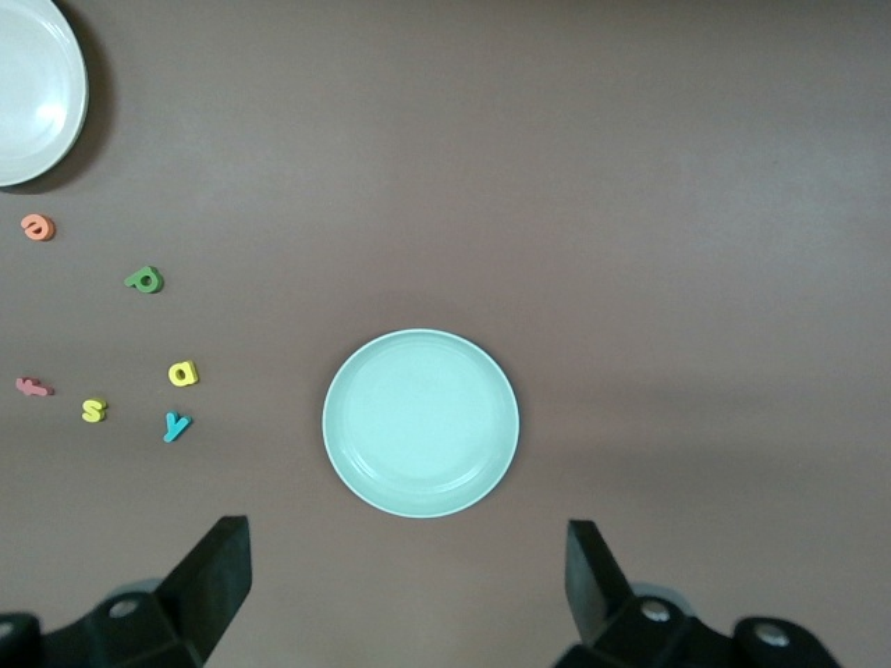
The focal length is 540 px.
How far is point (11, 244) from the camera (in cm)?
54.5
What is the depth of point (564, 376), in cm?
55.7
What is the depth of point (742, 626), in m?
0.099
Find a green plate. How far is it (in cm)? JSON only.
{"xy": [422, 416], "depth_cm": 56.3}
